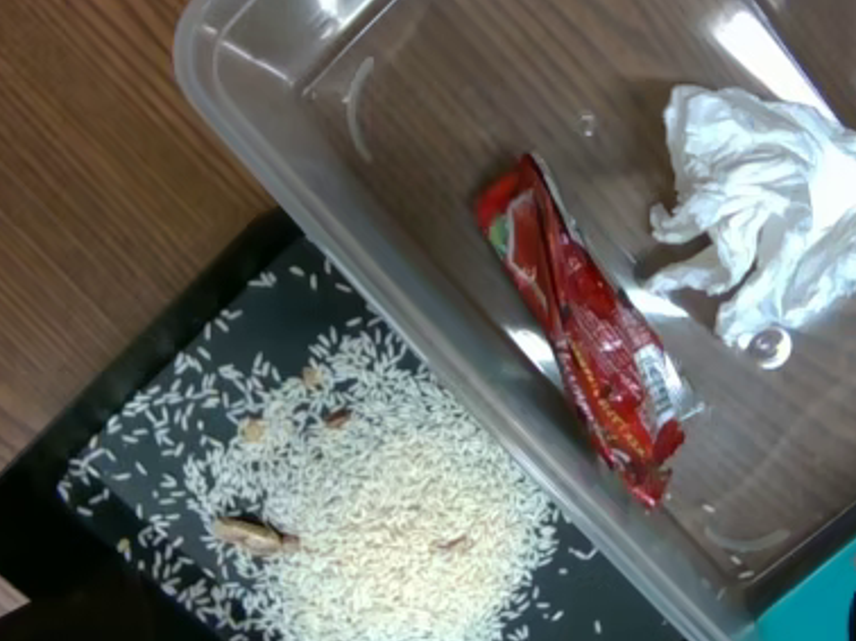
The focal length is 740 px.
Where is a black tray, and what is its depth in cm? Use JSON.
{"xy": [71, 503], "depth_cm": 30.7}
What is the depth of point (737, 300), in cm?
26.6
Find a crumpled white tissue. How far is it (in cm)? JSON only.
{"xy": [795, 220], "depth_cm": 24.6}
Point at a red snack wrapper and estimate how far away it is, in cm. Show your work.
Location: (592, 345)
Endpoints: (506, 173), (670, 468)
Span in pixels = √((670 - 506)² + (468 - 173)²) = 338 px
Physical span ≈ 13.5 cm
Distance from the camera = focal length × physical span / span in pixels = 740 × 13.5 / 338 = 29.6 cm
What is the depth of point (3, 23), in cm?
27.1
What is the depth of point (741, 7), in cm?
28.4
